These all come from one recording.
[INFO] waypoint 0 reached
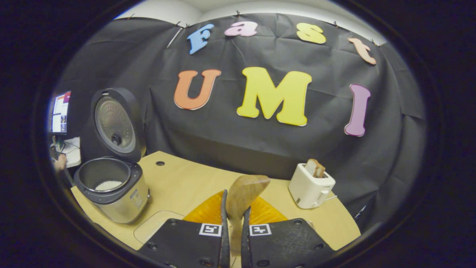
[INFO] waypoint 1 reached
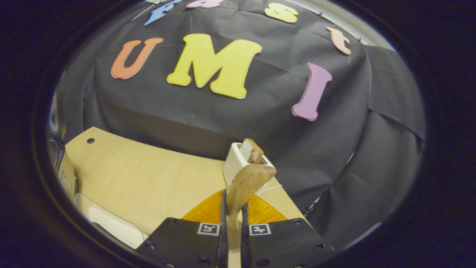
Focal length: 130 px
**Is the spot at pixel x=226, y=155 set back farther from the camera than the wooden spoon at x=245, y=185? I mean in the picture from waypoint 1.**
yes

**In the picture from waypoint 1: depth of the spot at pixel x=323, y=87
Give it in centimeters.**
49.3 cm

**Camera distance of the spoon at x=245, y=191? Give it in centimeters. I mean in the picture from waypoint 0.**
9.1 cm

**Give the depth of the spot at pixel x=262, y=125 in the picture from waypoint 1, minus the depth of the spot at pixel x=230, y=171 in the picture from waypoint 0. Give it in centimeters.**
-16.4 cm

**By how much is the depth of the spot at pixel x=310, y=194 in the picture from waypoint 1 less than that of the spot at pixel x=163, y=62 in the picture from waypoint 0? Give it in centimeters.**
11.4 cm

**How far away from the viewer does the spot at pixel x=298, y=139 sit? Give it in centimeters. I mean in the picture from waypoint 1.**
59.5 cm

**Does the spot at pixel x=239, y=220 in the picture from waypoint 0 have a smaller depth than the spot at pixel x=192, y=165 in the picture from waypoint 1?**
yes

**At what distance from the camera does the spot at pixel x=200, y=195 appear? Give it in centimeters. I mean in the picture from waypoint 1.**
36.0 cm

